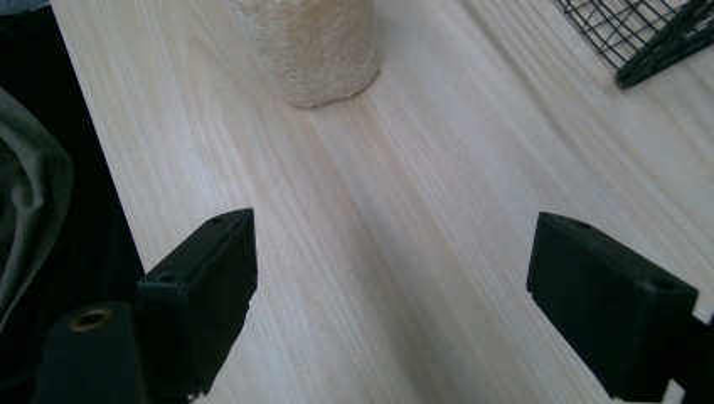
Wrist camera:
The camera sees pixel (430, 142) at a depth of 176 millimeters.
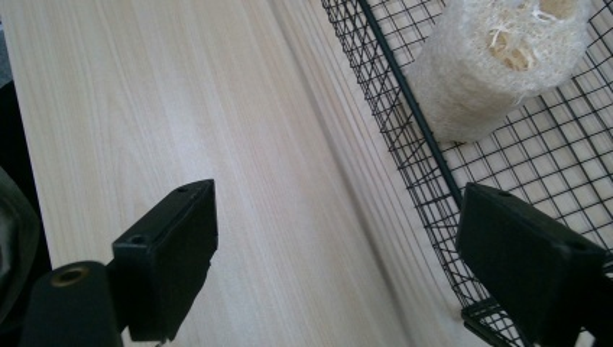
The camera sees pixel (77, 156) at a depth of 228 millimeters.
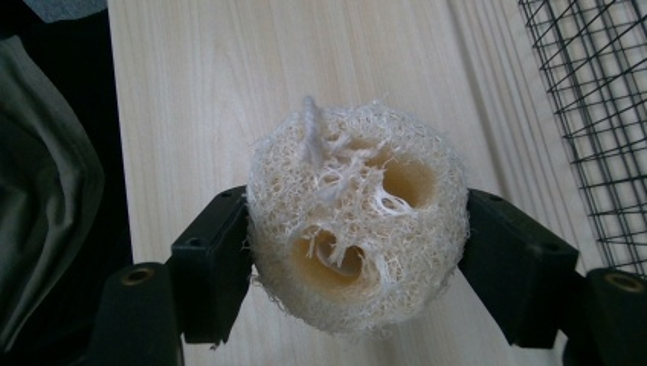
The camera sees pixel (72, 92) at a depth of 320 millimeters.
